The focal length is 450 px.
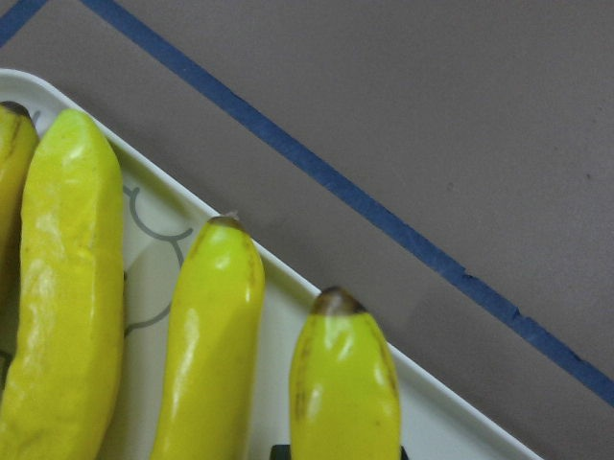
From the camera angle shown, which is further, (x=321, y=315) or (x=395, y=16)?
(x=395, y=16)

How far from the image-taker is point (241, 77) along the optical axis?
0.682 ft

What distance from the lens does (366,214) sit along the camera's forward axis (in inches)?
8.05

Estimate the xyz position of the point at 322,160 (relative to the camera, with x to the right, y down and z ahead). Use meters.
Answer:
(0.007, -0.033, 0.206)

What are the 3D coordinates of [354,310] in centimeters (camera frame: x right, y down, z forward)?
(1.4, 2.3, 13.1)

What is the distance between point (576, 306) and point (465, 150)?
0.291 ft

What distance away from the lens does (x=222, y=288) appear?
0.16 meters

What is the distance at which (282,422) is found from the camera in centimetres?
18.7

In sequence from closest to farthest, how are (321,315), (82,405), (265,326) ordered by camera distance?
(321,315) → (82,405) → (265,326)

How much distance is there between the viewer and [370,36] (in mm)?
217

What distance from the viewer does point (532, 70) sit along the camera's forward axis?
0.729 feet

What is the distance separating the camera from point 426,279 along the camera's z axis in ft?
0.67

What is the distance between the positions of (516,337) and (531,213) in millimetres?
59

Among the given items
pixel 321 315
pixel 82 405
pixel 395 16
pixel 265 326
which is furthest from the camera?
pixel 395 16

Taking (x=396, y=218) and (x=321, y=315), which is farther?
(x=396, y=218)

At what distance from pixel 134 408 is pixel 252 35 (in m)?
0.17

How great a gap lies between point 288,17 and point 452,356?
176 mm

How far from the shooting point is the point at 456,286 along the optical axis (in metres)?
0.20

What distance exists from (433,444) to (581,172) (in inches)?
5.79

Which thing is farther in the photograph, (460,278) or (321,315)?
(460,278)

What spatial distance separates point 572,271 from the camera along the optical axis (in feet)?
0.69

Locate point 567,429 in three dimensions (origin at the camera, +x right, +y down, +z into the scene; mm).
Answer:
(117, 89, 199)

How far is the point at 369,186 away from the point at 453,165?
1.65 inches
